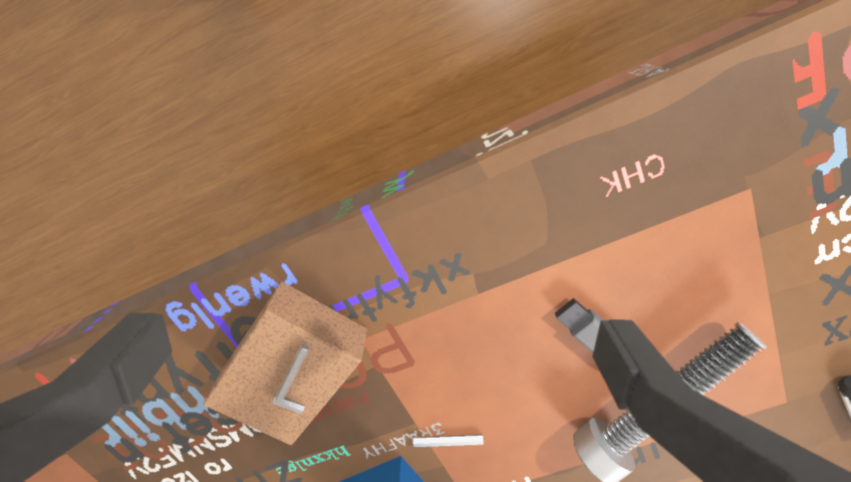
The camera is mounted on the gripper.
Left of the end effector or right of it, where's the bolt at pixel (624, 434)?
right

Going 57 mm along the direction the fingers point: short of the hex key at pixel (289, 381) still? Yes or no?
yes

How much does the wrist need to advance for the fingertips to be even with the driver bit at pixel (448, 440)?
approx. 98 mm

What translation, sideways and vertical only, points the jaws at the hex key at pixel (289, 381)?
left 51 mm and down 82 mm

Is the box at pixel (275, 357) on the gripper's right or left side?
left

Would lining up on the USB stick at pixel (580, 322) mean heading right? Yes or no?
yes

